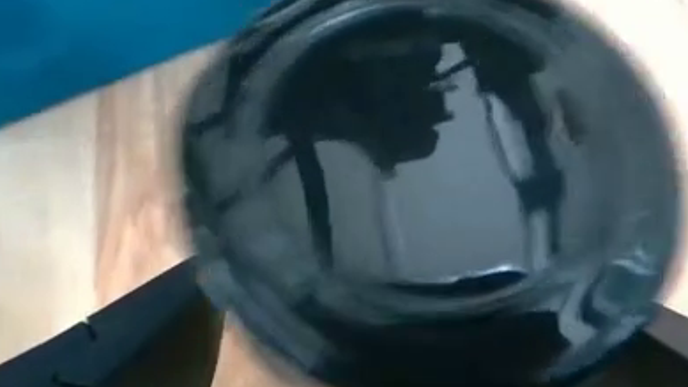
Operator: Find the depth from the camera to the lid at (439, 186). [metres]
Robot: roughly 0.061 metres
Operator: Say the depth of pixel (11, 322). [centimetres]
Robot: roughly 14.7 centimetres
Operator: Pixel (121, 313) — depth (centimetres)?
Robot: roughly 7.6 centimetres
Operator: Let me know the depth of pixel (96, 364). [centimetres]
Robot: roughly 6.2 centimetres
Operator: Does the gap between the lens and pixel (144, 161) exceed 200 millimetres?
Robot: no
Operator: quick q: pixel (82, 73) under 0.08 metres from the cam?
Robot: no
